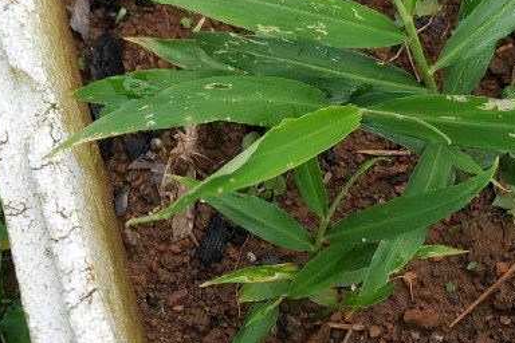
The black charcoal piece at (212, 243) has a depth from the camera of 773 millimeters.
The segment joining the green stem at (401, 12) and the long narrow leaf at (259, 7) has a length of 70 millimeters.
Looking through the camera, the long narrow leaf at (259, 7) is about 648 millimeters away.
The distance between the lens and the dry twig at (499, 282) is 776 millimeters.
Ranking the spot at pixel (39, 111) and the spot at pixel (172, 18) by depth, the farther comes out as the spot at pixel (172, 18).
